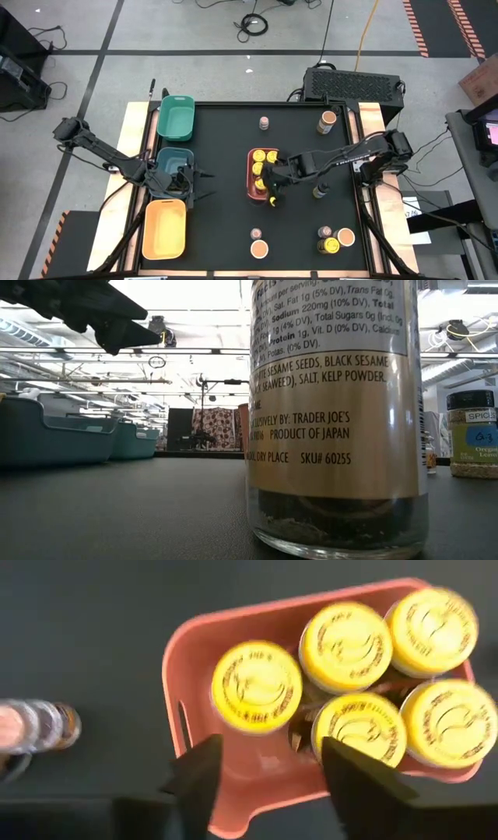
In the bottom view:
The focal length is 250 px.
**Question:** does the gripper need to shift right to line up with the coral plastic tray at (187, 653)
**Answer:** Nope.

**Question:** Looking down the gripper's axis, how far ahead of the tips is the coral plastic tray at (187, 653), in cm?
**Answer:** 8.4 cm.

